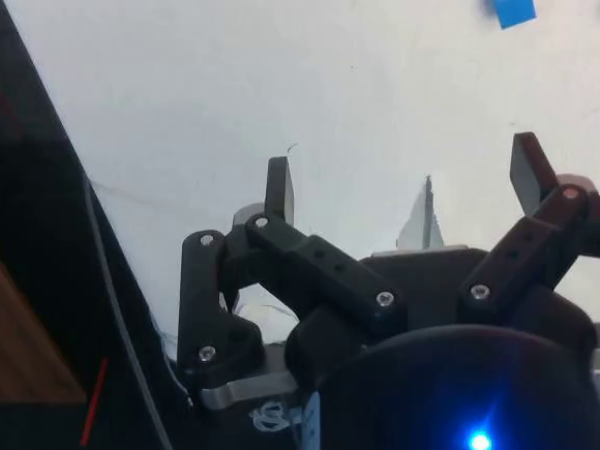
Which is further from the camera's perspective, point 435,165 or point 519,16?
point 435,165

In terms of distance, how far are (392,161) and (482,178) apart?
10.2cm

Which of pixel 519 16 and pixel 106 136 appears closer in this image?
pixel 519 16

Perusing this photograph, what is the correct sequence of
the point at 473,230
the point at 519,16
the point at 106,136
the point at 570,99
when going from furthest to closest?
the point at 473,230 → the point at 106,136 → the point at 570,99 → the point at 519,16

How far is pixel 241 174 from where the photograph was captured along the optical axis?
0.704 meters

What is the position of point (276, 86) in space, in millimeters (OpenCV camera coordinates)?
(-23, -135, 619)

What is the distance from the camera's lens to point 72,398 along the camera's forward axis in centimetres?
114.8

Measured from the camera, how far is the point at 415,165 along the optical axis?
2.227 feet

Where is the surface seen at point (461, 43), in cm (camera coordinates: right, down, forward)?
(14.7, -16.4, 57.5)

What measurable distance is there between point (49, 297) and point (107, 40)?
1.414 metres

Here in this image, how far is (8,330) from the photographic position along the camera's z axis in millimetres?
990

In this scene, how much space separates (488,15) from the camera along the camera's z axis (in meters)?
0.555

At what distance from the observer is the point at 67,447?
3.952 feet

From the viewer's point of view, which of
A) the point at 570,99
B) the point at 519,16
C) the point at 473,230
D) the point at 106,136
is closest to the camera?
the point at 519,16

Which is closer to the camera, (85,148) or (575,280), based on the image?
(85,148)

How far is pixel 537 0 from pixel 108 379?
1.063 meters

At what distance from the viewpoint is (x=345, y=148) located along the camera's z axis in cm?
66.9

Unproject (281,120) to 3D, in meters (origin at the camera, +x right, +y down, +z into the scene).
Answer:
(-0.018, -0.107, 0.647)

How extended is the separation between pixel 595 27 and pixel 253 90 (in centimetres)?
31.4

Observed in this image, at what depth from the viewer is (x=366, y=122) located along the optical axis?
2.110 ft

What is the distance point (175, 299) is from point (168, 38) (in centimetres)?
40.6

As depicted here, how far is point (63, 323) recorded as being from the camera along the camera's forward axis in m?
1.846

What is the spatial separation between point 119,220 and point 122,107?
0.564 feet
